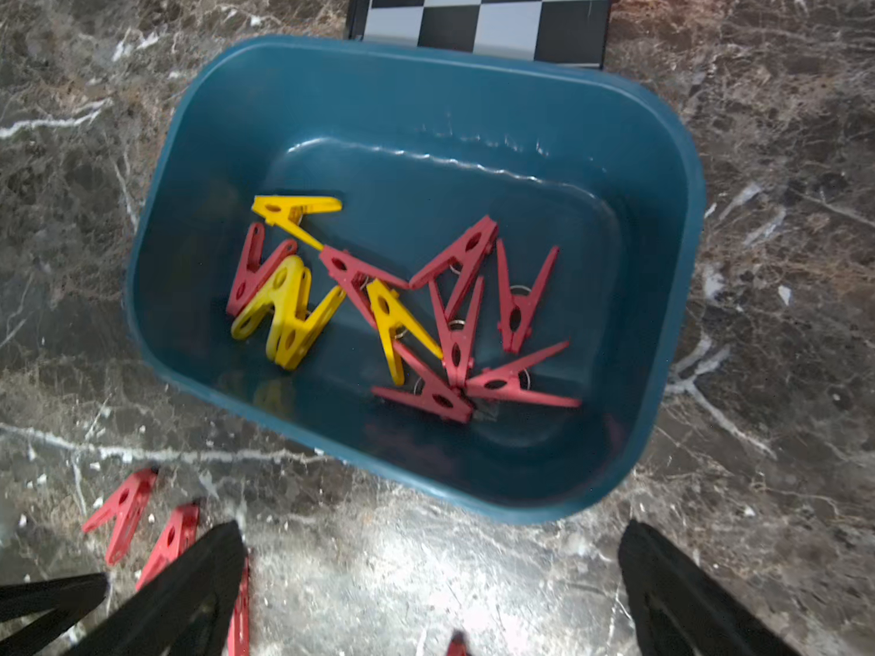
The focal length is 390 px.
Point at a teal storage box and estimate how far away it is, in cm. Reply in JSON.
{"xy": [419, 108], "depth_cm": 20.1}
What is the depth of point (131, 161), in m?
0.295
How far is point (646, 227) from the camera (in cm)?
18.2
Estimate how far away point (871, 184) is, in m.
0.184
